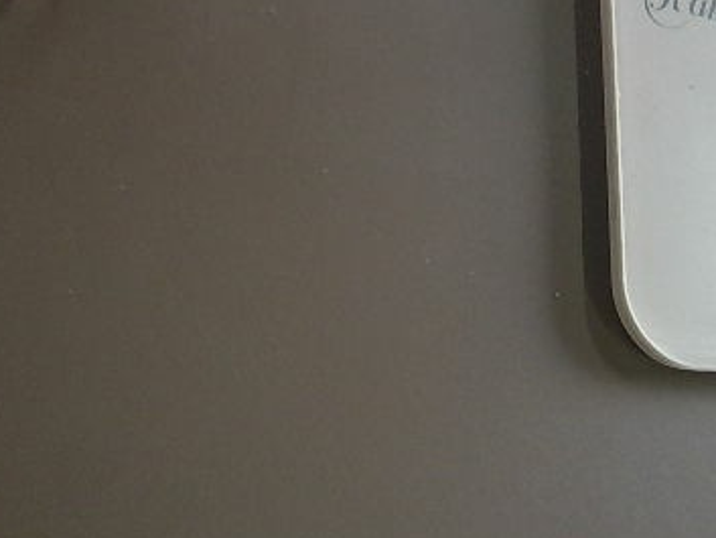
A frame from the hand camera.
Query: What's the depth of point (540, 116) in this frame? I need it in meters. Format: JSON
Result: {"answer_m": 0.391}
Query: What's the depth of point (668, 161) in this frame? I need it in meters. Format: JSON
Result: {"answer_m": 0.409}
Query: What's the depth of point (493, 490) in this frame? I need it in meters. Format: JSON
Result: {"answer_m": 0.351}
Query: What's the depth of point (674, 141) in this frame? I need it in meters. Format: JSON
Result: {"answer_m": 0.413}
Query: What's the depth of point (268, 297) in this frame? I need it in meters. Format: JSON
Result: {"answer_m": 0.334}
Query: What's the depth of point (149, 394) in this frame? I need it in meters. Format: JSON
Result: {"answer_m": 0.313}
